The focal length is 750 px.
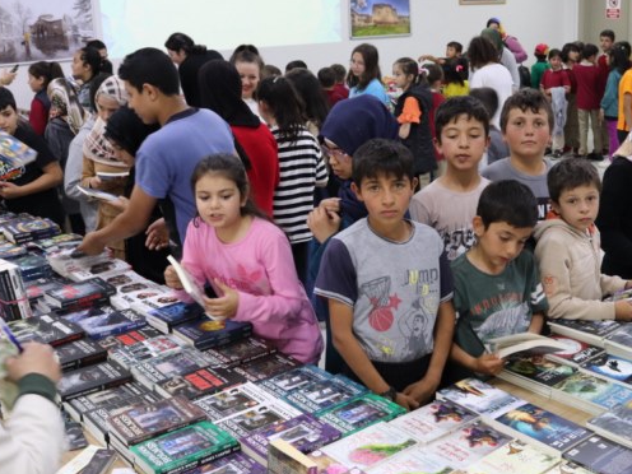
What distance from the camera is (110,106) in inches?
152

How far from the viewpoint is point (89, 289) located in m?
3.02

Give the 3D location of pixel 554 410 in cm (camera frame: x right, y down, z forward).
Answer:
(69, 50, 212)

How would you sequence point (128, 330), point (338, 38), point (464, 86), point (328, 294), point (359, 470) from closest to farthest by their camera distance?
point (359, 470), point (328, 294), point (128, 330), point (464, 86), point (338, 38)

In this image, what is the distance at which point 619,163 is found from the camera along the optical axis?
9.75ft

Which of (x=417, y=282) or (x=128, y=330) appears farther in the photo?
(x=128, y=330)

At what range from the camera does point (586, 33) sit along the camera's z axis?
13.3 metres

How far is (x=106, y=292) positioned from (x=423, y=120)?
314cm

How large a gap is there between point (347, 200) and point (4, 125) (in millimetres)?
2032

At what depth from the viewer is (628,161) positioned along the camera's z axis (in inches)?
116

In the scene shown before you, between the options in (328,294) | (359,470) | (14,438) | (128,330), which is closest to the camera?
(14,438)

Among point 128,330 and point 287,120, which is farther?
point 287,120

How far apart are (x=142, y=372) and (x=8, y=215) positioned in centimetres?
229

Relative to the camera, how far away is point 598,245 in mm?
2748

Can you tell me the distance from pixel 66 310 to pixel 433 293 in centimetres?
143

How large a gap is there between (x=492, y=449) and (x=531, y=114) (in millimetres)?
1392

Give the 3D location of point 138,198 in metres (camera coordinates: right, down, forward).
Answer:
(-0.70, -0.16, 3.00)

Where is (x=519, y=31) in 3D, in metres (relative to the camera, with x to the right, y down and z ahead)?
(3.53, -3.58, 12.65)

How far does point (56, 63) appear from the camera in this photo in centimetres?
739

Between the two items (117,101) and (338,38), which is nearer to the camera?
(117,101)

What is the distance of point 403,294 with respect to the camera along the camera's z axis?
229 centimetres

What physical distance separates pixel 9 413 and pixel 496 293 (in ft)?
4.84

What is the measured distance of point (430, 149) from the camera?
5515mm
